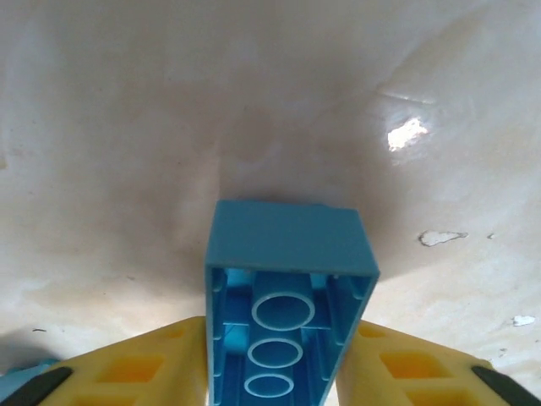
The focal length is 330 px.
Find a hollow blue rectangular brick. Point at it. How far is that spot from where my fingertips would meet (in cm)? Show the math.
Where the fingertips would meet: at (272, 332), depth ~ 9.3 cm
Hollow blue rectangular brick: at (292, 271), depth ~ 5.9 cm
Ahead = object depth - fingertip depth = 5.9 - 9.3 = -3.4 cm
Right of the fingertips ~ 0.3 cm
Down from the fingertips ~ -2.4 cm
Total distance = sqrt(ahead**2 + right**2 + down**2) = sqrt((-3.4)**2 + 0.3**2 + (-2.4)**2) = 4.2 cm
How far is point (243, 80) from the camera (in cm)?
6.3
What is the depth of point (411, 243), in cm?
8.8
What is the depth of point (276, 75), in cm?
6.2
